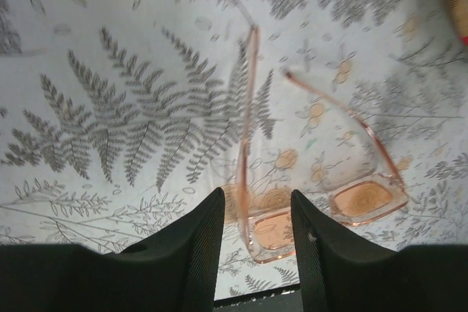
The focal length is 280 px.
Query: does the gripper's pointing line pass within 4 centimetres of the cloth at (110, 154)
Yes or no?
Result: no
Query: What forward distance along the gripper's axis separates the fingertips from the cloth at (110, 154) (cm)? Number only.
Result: 2.8
